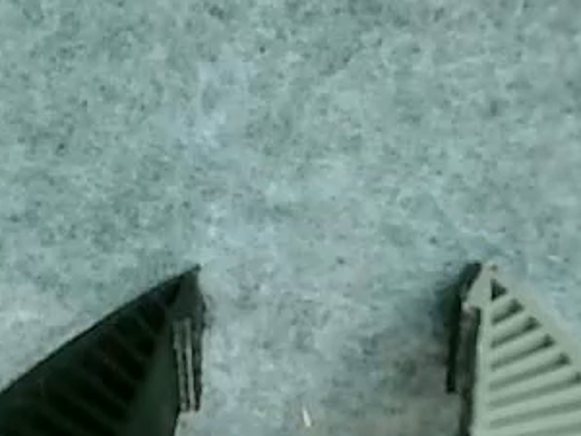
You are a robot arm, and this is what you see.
[request] Camera distance of pixel (473,202)? Report lengths in cm.
[reply] 13.8 cm
[request] How far does the camera sit from pixel (361,316)? Report lengths in cm.
[reply] 14.2 cm
[request] depth of pixel (401,260)
Report lengths in cm.
[reply] 13.9 cm
[request] Guess how far pixel (419,404) is from the lens. Report lengths in cm.
[reply] 14.8 cm
[request] Tell me the distance from the viewpoint to pixel (301,47). Report lengths in cm.
[reply] 12.7 cm
[request] What is the depth value of pixel (318,305)? Report lengths in cm.
[reply] 14.0 cm
